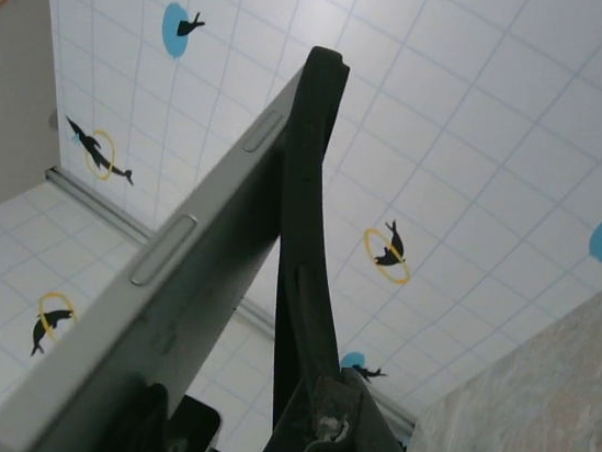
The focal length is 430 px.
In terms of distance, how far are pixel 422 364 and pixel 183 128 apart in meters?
0.590

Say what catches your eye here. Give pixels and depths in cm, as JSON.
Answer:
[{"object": "case", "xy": [310, 214], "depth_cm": 9.9}, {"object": "phone", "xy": [188, 269], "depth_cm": 9.1}]

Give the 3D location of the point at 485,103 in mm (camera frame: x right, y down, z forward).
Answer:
(211, -140, 483)

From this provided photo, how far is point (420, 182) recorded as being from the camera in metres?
0.577

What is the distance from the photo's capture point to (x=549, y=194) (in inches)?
19.61

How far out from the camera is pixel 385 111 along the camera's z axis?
549 mm

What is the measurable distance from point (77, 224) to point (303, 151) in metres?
0.944

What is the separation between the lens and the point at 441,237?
604 millimetres

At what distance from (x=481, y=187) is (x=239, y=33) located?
382mm

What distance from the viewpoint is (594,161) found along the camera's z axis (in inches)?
17.92

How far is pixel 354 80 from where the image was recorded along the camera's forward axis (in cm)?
54.8

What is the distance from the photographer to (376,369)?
83.3 centimetres

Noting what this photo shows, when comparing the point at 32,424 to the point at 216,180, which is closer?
the point at 32,424

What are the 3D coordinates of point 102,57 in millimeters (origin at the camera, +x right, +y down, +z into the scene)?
(-334, -284, 743)

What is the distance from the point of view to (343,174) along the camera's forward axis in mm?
633

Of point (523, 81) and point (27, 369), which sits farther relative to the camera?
point (27, 369)

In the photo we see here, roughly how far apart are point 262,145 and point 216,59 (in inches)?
22.77

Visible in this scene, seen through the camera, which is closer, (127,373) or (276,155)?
(127,373)
